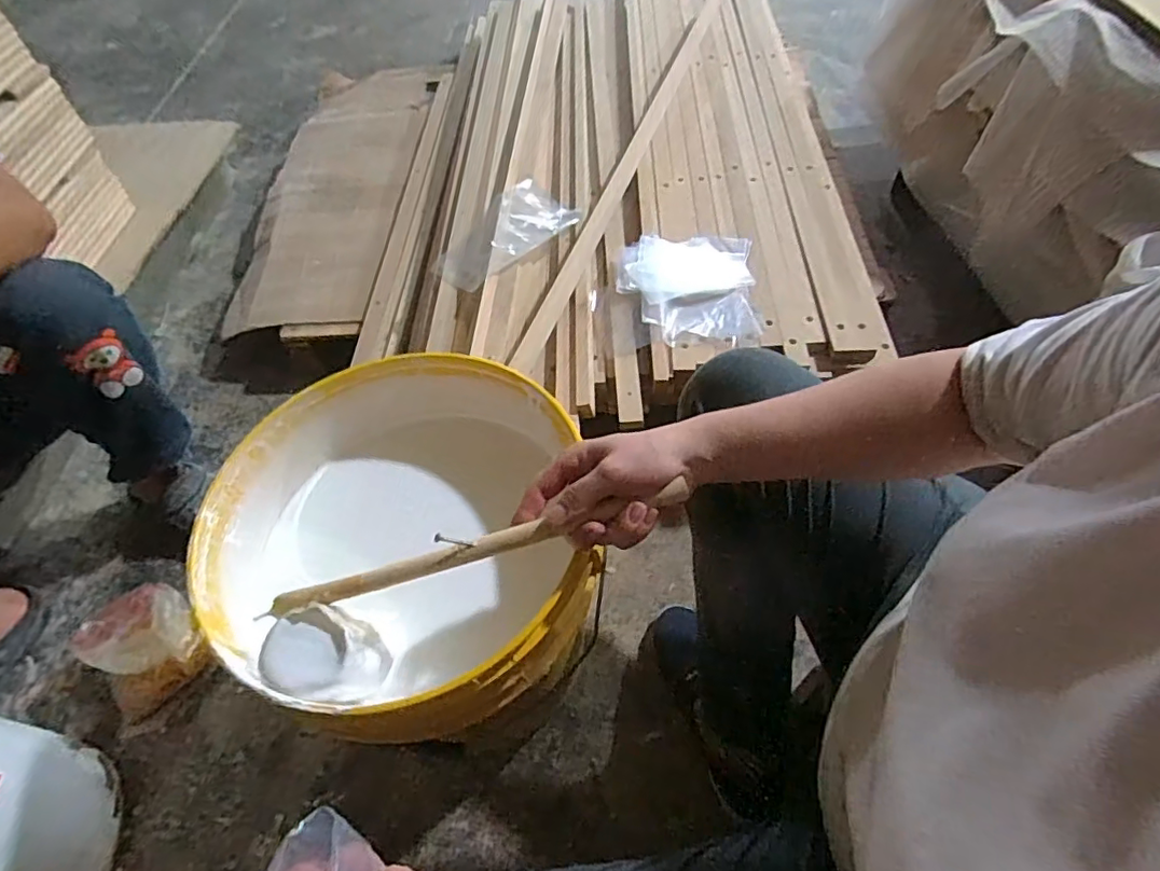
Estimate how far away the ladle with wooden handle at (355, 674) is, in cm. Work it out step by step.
Edges: (264, 614), (689, 485)
Real size: about 32.3 cm
Size in pixels = sqrt((689 - 264)^2 + (614 - 485)^2) = 444 px
Focal length: about 600 px
Depth = focal length * real size / size in pixels = 600 * 32.3 / 444 = 43.6 cm
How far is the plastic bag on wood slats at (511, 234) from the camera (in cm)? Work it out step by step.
Edges: (440, 276), (557, 200)
Real size: about 20.5 cm
Size in pixels = sqrt((557 - 440)^2 + (276 - 200)^2) = 140 px
Depth = focal length * real size / size in pixels = 600 * 20.5 / 140 = 87.9 cm
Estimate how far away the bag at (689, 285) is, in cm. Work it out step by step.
Edges: (616, 284), (754, 284)
Real size: about 18.9 cm
Size in pixels = 754 - 616 = 138 px
Depth = focal length * real size / size in pixels = 600 * 18.9 / 138 = 82.2 cm
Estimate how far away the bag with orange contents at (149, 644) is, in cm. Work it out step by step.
Edges: (85, 665), (179, 591)
Real size: about 15.4 cm
Size in pixels = sqrt((179 - 85)^2 + (665 - 591)^2) = 120 px
Depth = focal length * real size / size in pixels = 600 * 15.4 / 120 = 77.0 cm
